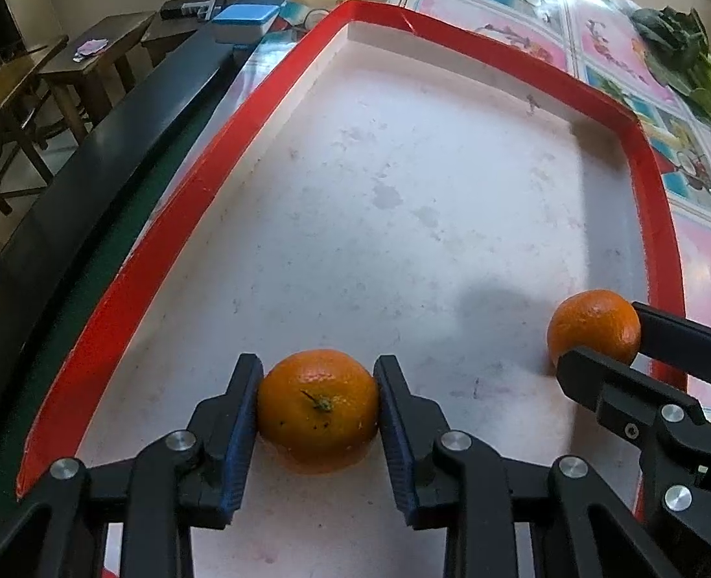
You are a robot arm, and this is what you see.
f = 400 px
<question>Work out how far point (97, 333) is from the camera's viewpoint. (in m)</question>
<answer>~0.099 metres</answer>
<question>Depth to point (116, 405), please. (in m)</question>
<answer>~0.108 metres</answer>
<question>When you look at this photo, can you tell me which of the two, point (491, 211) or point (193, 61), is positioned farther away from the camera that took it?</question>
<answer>point (193, 61)</answer>
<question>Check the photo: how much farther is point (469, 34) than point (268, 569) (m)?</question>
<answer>~0.083 metres</answer>
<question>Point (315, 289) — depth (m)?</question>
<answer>~0.136 metres</answer>
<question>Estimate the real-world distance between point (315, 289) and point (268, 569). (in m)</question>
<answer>~0.094 metres</answer>
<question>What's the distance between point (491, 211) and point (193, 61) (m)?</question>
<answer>~0.212 metres</answer>
